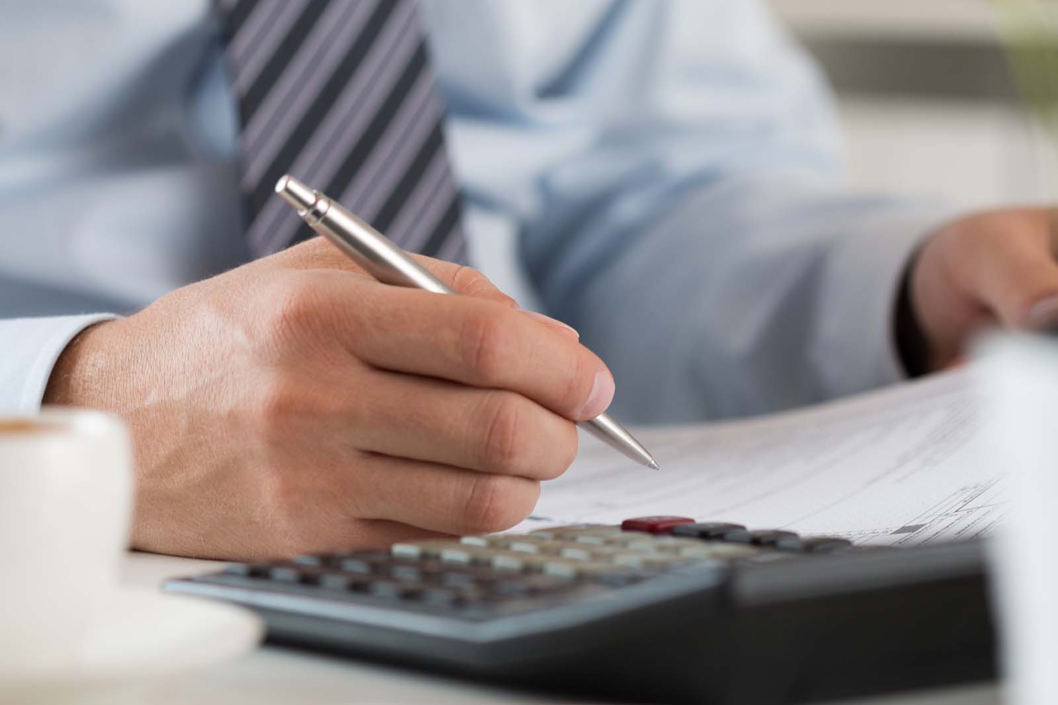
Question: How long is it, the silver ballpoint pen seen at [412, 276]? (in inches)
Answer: 5.0 inches

